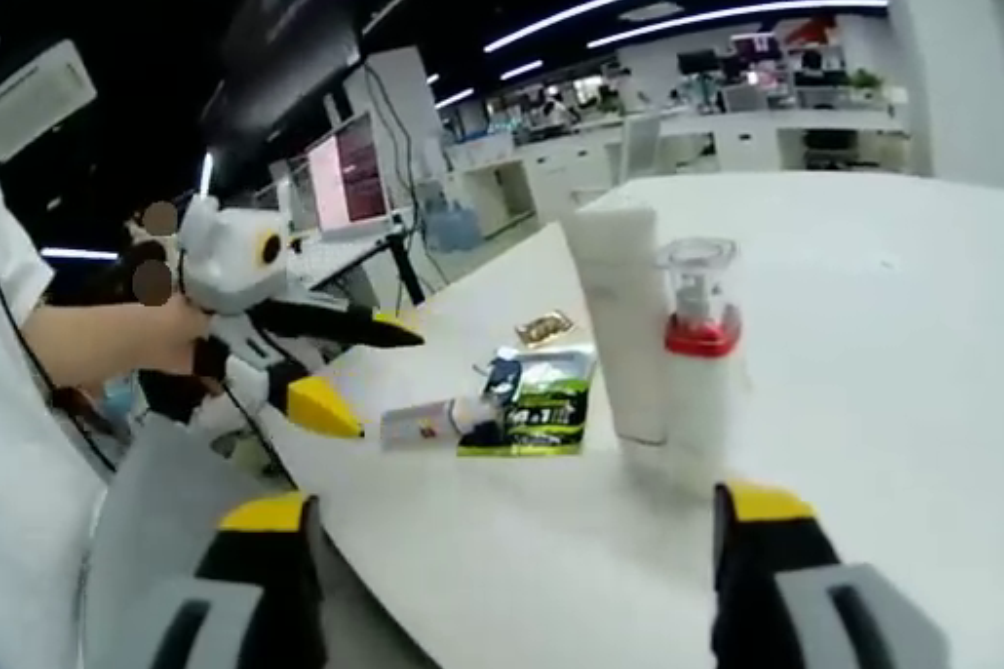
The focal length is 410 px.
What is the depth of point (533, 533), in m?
0.251
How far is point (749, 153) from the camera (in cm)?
189.3
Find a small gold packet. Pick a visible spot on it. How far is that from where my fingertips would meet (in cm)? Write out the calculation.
Where the fingertips would meet: at (550, 478), depth ~ 12.8 cm
Small gold packet: at (552, 324), depth ~ 51.3 cm
Forward = object depth - fingertip depth = 51.3 - 12.8 = 38.5 cm
Right of the fingertips ~ 3.4 cm
Down from the fingertips ~ -3.9 cm
Straight-line distance = sqrt(forward**2 + right**2 + down**2) = sqrt(38.5**2 + 3.4**2 + (-3.9)**2) = 38.8 cm
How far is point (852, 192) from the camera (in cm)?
61.4
